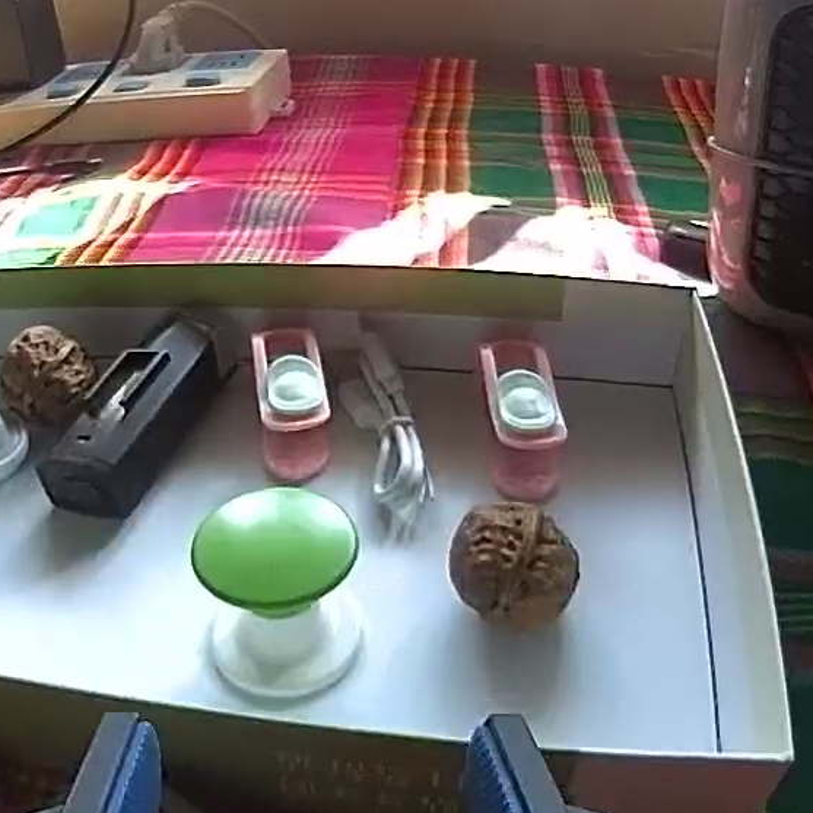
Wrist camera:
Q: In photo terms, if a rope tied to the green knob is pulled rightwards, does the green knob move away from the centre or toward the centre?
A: toward the centre
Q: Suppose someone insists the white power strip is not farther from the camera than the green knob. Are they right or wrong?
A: wrong
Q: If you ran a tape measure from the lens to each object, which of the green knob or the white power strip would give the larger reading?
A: the white power strip
